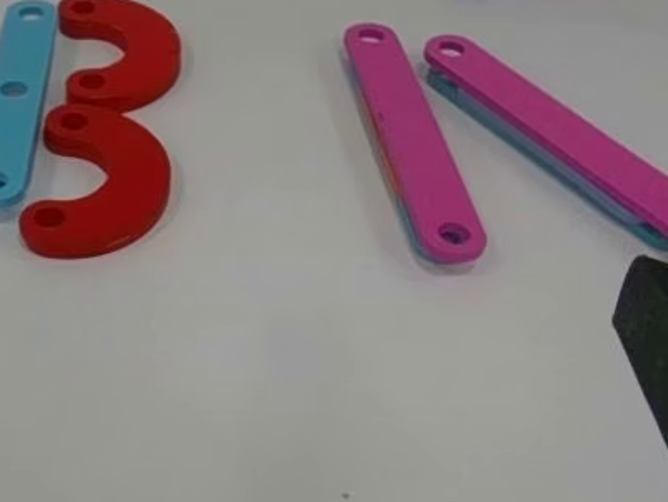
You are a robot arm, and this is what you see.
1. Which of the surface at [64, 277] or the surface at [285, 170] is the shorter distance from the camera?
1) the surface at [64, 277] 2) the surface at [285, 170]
1
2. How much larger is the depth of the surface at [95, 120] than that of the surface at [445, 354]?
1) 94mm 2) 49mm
2
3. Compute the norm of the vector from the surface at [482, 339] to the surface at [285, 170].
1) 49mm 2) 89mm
2
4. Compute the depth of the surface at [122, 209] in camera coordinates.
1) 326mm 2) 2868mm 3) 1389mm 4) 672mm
1
